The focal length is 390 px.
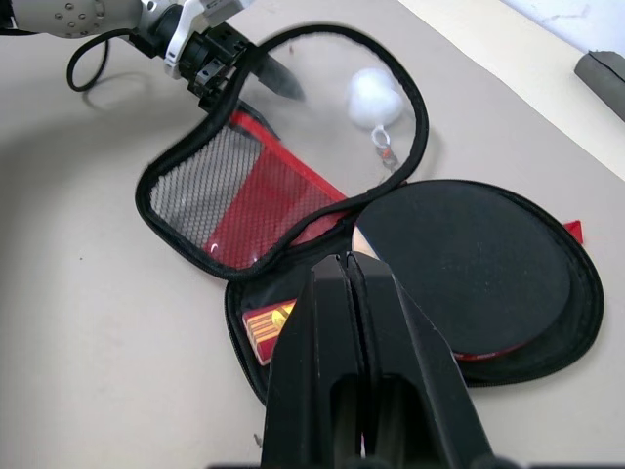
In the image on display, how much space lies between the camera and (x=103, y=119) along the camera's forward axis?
35.4 cm

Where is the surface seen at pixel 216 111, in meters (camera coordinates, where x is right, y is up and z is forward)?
(-0.078, 0.105, 0.330)

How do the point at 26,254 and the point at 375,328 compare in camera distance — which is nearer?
the point at 375,328

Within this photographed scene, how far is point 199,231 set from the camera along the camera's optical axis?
28.2 centimetres

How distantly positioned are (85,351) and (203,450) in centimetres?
9.8

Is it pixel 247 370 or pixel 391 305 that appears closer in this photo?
pixel 391 305

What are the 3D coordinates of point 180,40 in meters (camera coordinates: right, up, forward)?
(-0.104, 0.159, 0.313)

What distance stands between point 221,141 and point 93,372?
19.6cm

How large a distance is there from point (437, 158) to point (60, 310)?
320mm

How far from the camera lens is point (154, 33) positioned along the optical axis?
32.4 centimetres

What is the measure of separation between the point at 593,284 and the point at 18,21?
17.44 inches

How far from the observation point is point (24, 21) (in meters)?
0.28

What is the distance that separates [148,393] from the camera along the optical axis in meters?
0.23

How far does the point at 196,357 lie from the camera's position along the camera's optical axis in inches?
9.56

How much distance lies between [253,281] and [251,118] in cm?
15.6

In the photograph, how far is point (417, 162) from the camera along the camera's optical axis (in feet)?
1.06

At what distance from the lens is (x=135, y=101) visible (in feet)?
1.22

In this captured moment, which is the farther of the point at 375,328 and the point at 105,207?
the point at 105,207

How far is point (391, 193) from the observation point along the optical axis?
299 mm

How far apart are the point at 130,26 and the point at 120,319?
0.24 m

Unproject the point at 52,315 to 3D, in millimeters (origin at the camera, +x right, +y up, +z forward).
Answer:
(-168, -53, 251)
